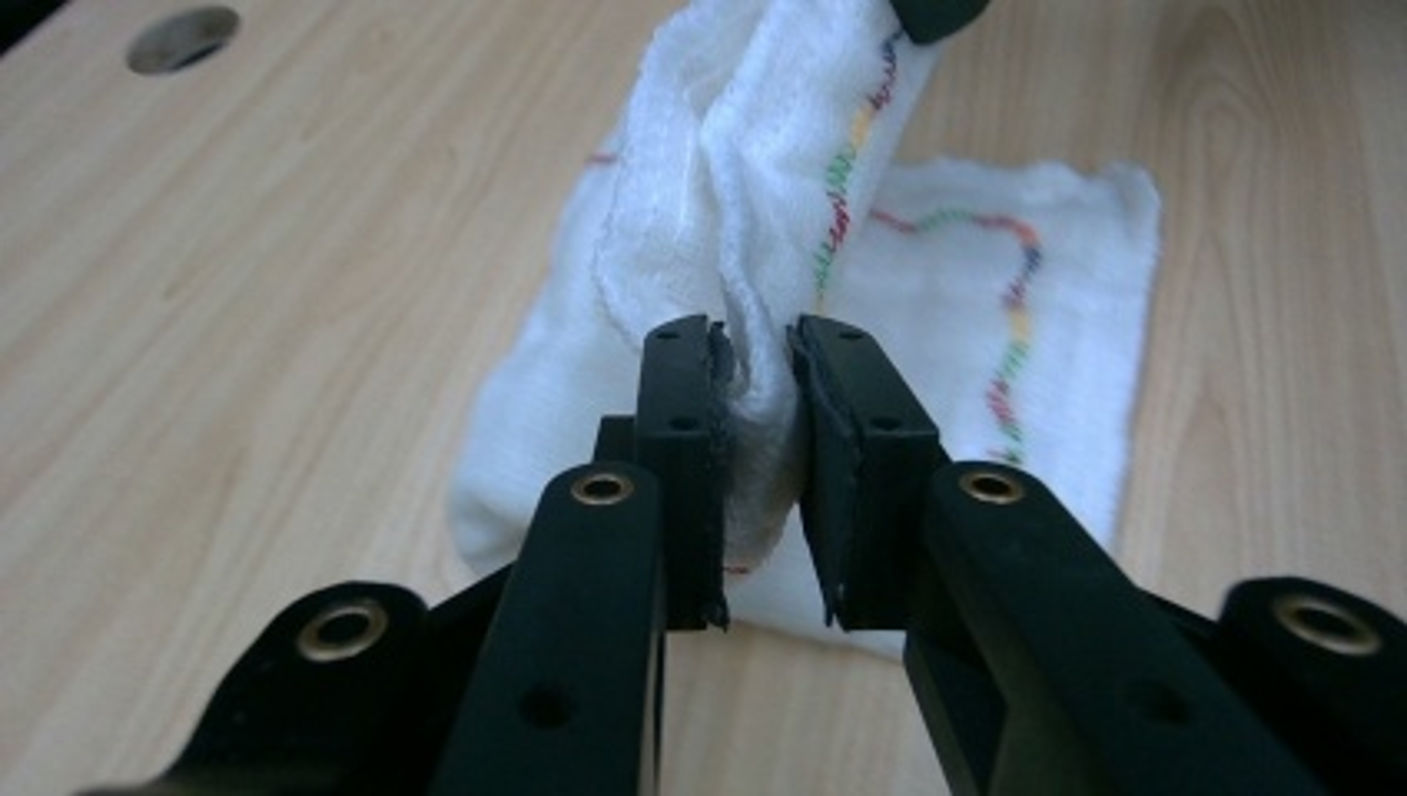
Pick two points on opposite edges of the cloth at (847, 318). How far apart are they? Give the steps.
Real span ≈ 15.2 cm
Edges: (556, 262), (1136, 374)
Span in pixels = √((1136 − 556)² + (374 − 262)²) = 591 px
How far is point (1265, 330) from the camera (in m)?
0.18
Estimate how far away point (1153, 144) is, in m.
0.21
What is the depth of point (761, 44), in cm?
11.2
